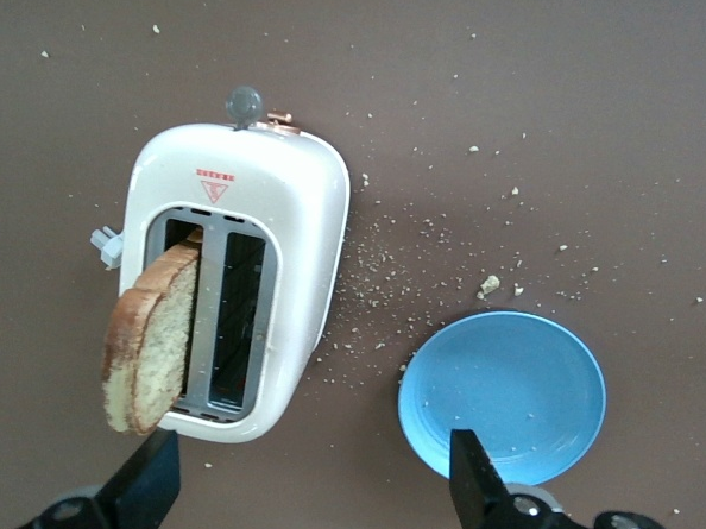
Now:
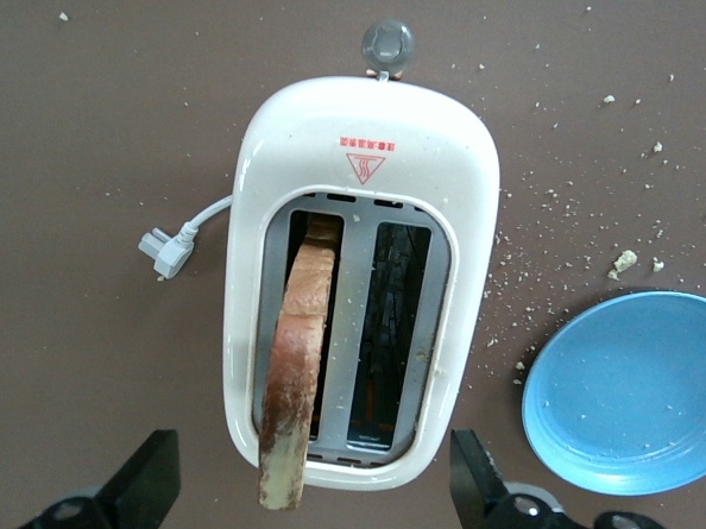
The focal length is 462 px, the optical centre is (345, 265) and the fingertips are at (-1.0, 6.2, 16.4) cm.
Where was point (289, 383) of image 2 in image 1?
[121, 333]
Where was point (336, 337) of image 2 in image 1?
[199, 316]
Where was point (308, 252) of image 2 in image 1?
[176, 250]
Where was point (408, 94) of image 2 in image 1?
[250, 140]
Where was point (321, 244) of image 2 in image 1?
[193, 245]
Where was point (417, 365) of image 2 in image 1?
[257, 343]
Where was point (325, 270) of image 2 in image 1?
[180, 263]
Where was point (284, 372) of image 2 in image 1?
[119, 326]
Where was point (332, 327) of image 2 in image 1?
[196, 308]
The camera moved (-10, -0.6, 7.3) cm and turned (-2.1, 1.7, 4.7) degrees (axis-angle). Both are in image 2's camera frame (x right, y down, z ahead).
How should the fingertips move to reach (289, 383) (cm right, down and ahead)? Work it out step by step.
Same point in image 1: (121, 333)
Lens distortion: small
With the camera's turn undone = (121, 333) rotated by (2.1, -1.7, -4.7) degrees = (111, 335)
Disparity in x = 111 − 289 = -178 px
Pixels from centre = 111 − 345 = -234 px
Depth = (focal length × move right − pixels from centre × move ahead) ÷ disparity = (462 × (-10) − (-234) × 7.3) ÷ (-178) = (-4620 − (-1708.2)) ÷ (-178) = -2911.8 ÷ (-178) = 16.4 cm
Right of the camera = (x − centre x) × depth ÷ focal length = (289 − 345) × 16.4 ÷ 462 = -2.0 cm
Down from the camera = (y − centre y) × depth ÷ focal length = (383 − 265) × 16.4 ÷ 462 = 4.2 cm
Offset = (right, down, depth) − fingertips = (-2.0, 4.2, 16.4) − (-1.0, 6.2, 16.4) = (-1.0, -2.0, 0.0) cm
Between the fingers? no
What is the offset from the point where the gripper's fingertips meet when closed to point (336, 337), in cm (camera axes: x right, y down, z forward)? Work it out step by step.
Same point in image 1: (199, 316)
Lens distortion: small
With the camera's turn undone = (199, 316) rotated by (2.1, -1.7, -4.7) degrees = (188, 312)
Disparity in x = 188 − 336 = -148 px
Pixels from centre = 188 − 345 = -157 px
Depth = (focal length × move right − pixels from centre × move ahead) ÷ disparity = (462 × (-10) − (-157) × 7.3) ÷ (-148) = (-4620 − (-1146.1)) ÷ (-148) = -3473.9 ÷ (-148) = 23.5 cm
Right of the camera = (x − centre x) × depth ÷ focal length = (336 − 345) × 23.5 ÷ 462 = -0.5 cm
Down from the camera = (y − centre y) × depth ÷ focal length = (337 − 265) × 23.5 ÷ 462 = 3.7 cm
Offset = (right, down, depth) − fingertips = (-0.5, 3.7, 23.5) − (-1.0, 6.2, 16.4) = (0.5, -2.5, 7.1) cm
Between the fingers? no
